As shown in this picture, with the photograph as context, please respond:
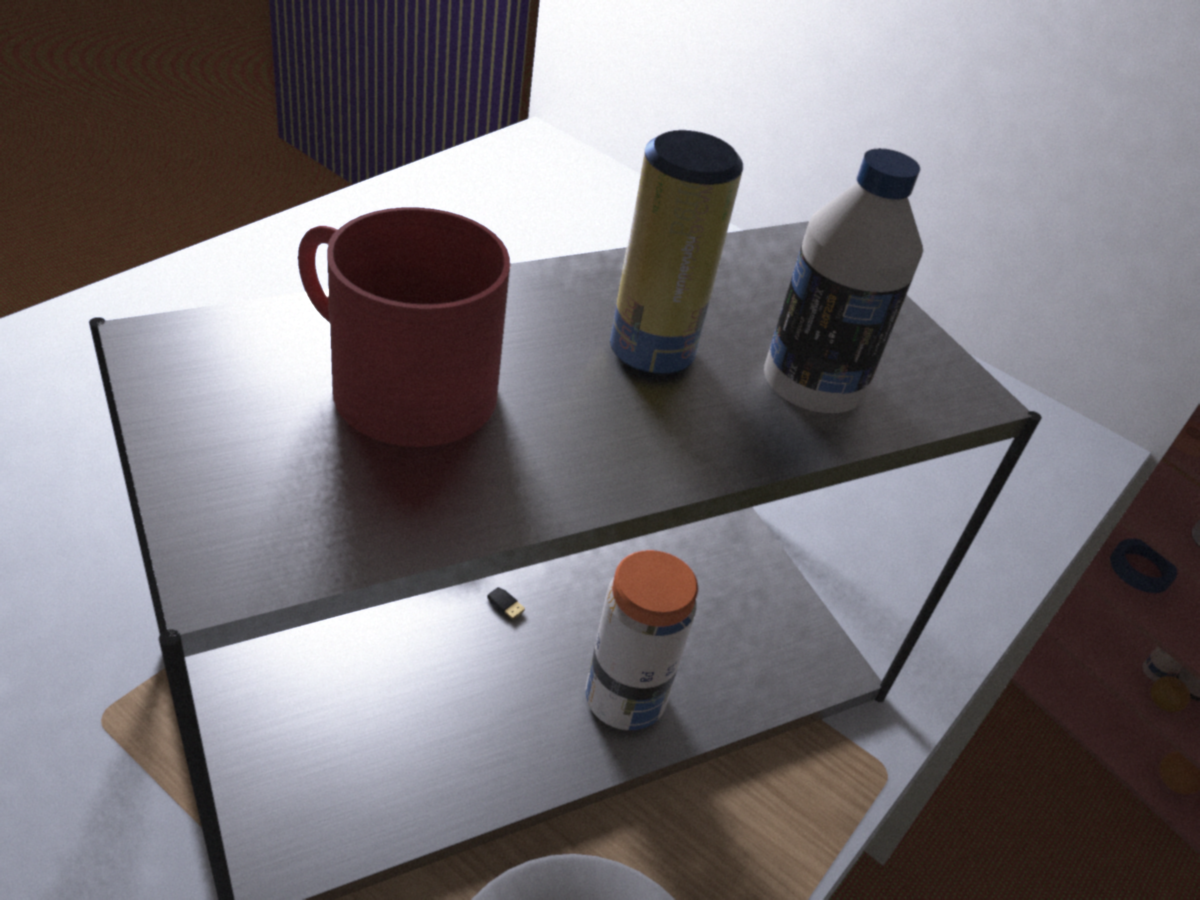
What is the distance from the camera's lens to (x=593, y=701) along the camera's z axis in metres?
0.786

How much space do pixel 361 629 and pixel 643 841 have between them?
26.4 centimetres

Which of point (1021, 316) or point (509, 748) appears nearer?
point (509, 748)

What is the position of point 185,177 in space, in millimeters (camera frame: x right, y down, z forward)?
(-1163, -765, 3012)

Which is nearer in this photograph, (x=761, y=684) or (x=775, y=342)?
(x=775, y=342)

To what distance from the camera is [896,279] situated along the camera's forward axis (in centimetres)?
57.3

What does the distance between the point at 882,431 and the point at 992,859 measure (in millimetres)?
1472

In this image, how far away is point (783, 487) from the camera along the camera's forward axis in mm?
590

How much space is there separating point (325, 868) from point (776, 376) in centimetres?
42.2

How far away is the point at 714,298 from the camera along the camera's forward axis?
27.74 inches

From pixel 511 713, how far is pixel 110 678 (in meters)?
0.293

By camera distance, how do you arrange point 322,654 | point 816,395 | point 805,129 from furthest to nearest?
point 805,129
point 322,654
point 816,395

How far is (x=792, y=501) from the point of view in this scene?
40.14 inches

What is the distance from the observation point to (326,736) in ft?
2.475

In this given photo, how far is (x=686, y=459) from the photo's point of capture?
0.586 meters

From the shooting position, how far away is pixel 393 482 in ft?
1.782

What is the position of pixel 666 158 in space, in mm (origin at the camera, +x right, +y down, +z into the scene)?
(34, -150, 552)
